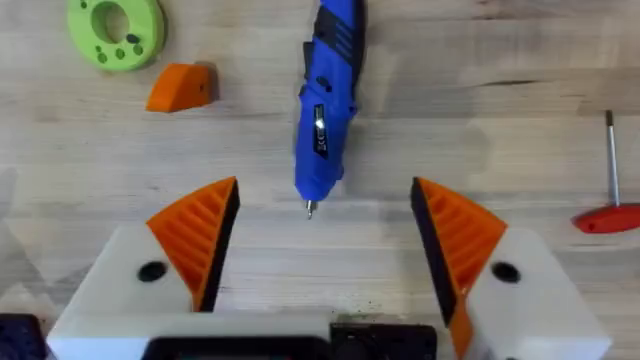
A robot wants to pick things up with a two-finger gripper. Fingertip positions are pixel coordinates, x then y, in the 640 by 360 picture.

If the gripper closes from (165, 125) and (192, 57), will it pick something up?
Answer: Yes

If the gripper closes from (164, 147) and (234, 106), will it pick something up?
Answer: No

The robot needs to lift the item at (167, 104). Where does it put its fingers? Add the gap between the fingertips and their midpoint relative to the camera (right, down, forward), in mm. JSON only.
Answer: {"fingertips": [[140, 112], [211, 67]], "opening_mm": 78, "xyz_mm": [-130, -73, 320]}

